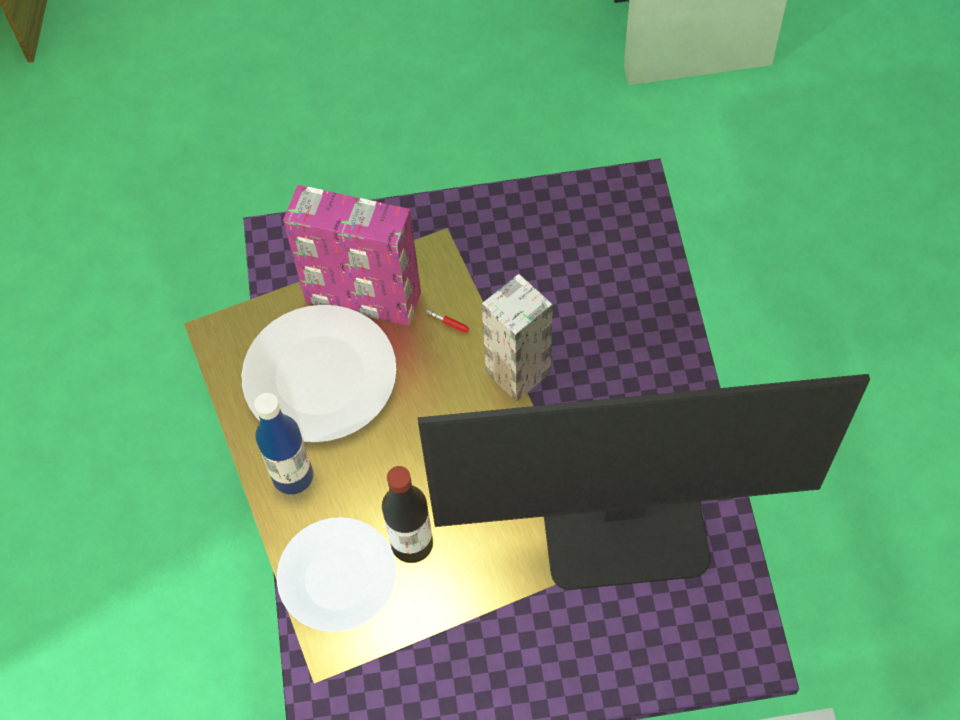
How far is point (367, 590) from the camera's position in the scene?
1.941 m

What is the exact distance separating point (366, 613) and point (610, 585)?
334 millimetres

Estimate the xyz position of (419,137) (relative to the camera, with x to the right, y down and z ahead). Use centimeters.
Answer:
(-13.3, -48.9, 311.2)

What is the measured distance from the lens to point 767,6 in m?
2.996

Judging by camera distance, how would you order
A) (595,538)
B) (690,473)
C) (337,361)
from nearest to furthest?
(690,473)
(595,538)
(337,361)

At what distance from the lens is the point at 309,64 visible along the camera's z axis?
3219 mm

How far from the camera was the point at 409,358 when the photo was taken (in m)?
2.115

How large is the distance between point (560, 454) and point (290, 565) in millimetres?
452

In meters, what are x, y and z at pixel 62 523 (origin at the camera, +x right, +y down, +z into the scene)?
(-0.797, 0.312, 2.704)

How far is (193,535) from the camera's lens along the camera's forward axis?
2684 mm

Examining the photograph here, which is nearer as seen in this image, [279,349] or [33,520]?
[279,349]

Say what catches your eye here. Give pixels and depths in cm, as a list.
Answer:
- bottle [282, 447]: 188.9 cm
- plug [450, 321]: 213.0 cm

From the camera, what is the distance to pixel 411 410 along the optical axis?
207.4 cm

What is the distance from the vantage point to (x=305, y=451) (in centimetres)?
195.7

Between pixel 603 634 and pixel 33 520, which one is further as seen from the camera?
pixel 33 520

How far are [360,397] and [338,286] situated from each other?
0.550 feet

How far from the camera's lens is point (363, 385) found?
6.858 ft

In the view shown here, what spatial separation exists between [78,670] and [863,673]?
1411 mm
